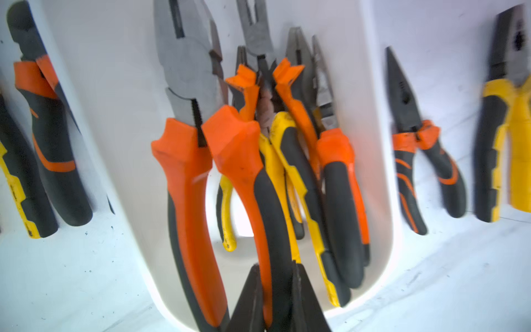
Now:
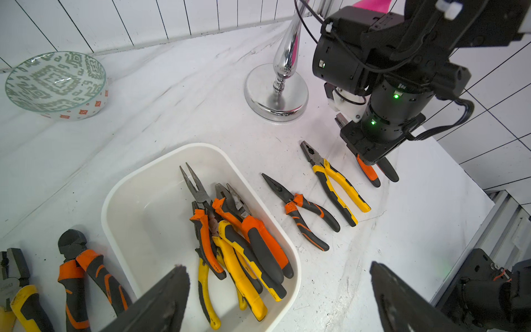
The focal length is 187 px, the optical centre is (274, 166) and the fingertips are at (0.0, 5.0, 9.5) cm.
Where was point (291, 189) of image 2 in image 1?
[422, 107]
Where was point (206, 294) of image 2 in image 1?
[226, 209]
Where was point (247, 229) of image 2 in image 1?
[327, 158]
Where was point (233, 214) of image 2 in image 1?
[306, 110]
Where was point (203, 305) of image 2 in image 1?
[219, 217]
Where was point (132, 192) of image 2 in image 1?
out of view
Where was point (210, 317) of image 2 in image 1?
[224, 237]
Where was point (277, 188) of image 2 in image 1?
[401, 93]
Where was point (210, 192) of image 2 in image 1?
[277, 40]
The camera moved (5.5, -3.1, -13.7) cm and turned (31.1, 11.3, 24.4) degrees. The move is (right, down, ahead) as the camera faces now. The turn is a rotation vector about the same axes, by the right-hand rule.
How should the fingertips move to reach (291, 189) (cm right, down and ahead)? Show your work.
Same point in image 1: (422, 107)
Lens distortion: small
Without the rotation = (422, 107) rotated by (-31.1, -11.3, -24.4) degrees = (351, 170)
Parallax in x = 351 - 291 = 60 px
Pixels from centre = 351 - 274 = 77 px
Depth = (focal length · move right - pixels from centre · move ahead) / parallax = (187 · 5.5 - 77 · (-13.7)) / 60 = (1028.5 - (-1054.9)) / 60 = 2083.4 / 60 = 34.7 cm
Right of the camera ≈ 3.1 cm
Down from the camera ≈ 4.0 cm
From the fingertips = (right, down, depth) - fingertips = (3.1, 4.0, 34.7) - (0.0, 5.0, 9.5) = (3.1, -1.0, 25.2) cm
Is that point where the fingertips would close? no
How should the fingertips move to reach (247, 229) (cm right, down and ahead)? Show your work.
Same point in image 1: (327, 158)
Lens distortion: small
Without the rotation = (327, 158) rotated by (-31.1, -11.3, -24.4) degrees = (307, 247)
Parallax in x = 307 - 247 = 60 px
Pixels from centre = 307 - 274 = 33 px
Depth = (focal length · move right - pixels from centre · move ahead) / parallax = (187 · 5.5 - 33 · (-13.7)) / 60 = (1028.5 - (-452.1)) / 60 = 1480.6 / 60 = 24.7 cm
Right of the camera ≈ -3.6 cm
Down from the camera ≈ 7.8 cm
From the fingertips = (right, down, depth) - fingertips = (-3.6, 7.8, 24.7) - (0.0, 5.0, 9.5) = (-3.6, 2.8, 15.2) cm
Is that point where the fingertips would close? no
